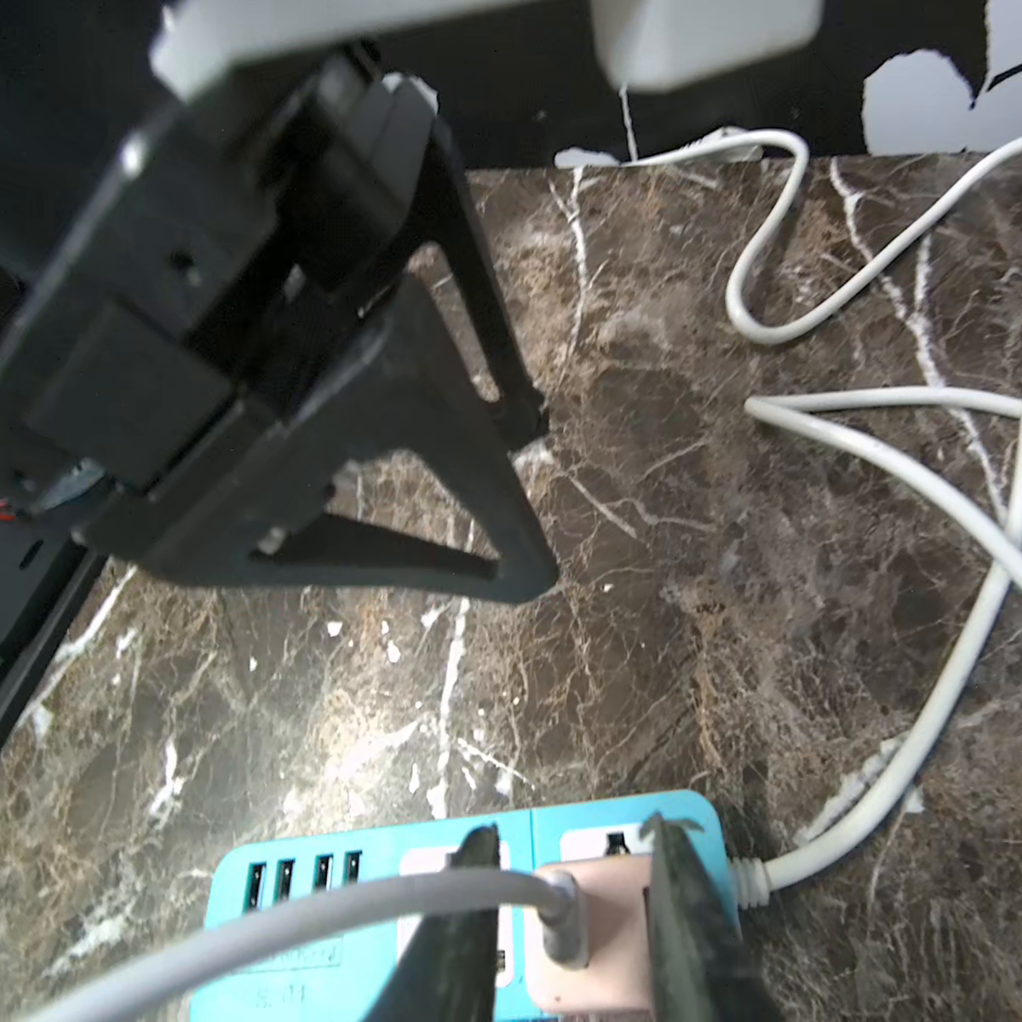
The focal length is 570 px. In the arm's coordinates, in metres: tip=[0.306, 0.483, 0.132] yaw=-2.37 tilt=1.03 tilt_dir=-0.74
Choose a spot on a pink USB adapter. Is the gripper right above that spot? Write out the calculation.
Pink USB adapter: at (604, 956)
Where the gripper would land: (579, 866)
Offset right in the picture ≈ 0.004 m
Offset up in the picture ≈ -0.014 m
Picture right, in the arm's axes = (cos(yaw), sin(yaw)) = (cos(-2.37), sin(-2.37)) = (-0.717, -0.697)
Picture up, in the arm's axes = (-sin(yaw), cos(yaw)) = (0.697, -0.717)
Move = offset right × picture right + offset up × picture up = 0.004 × (-0.717, -0.697) + (-0.014) × (0.697, -0.717) = (-0.013, 0.007) m
New position = tip + move = (0.306, 0.483) + (-0.013, 0.007) = (0.293, 0.490) m
Length of the move = √((-0.013)² + 0.007²) = 0.015 m
Lined up (within 0.02 m)? 0.015 < 0.02, so yes
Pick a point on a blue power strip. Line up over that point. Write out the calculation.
Blue power strip: at (301, 871)
Where the gripper would land: (579, 866)
Offset right in the picture ≈ -0.090 m
Offset up in the picture ≈ 0.001 m
Picture right, in the arm's axes = (cos(yaw), sin(yaw)) = (cos(-2.37), sin(-2.37)) = (-0.717, -0.697)
Picture up, in the arm's axes = (-sin(yaw), cos(yaw)) = (0.697, -0.717)
Move = offset right × picture right + offset up × picture up = -0.090 × (-0.717, -0.697) + 0.001 × (0.697, -0.717) = (0.065, 0.062) m
New position = tip + move = (0.306, 0.483) + (0.065, 0.062) = (0.371, 0.545) m
Length of the move = √(0.065² + 0.062²) = 0.090 m
Lined up already (within 0.02 m)? 0.090 ≥ 0.02, so no
